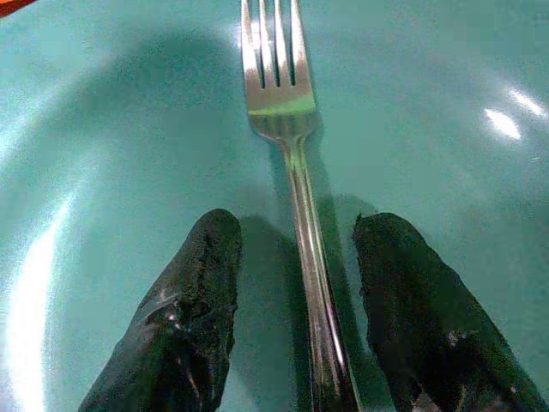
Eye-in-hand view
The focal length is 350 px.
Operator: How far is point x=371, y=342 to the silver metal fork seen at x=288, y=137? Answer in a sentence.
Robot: My estimate is 0.07 m.
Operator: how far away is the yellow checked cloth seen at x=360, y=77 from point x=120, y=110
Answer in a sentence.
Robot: I can't see the yellow checked cloth here.
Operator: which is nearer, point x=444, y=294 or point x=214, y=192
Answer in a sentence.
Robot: Point x=444, y=294 is closer to the camera.
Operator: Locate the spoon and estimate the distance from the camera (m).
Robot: I'd need a view that shows the spoon, and this one doesn't.
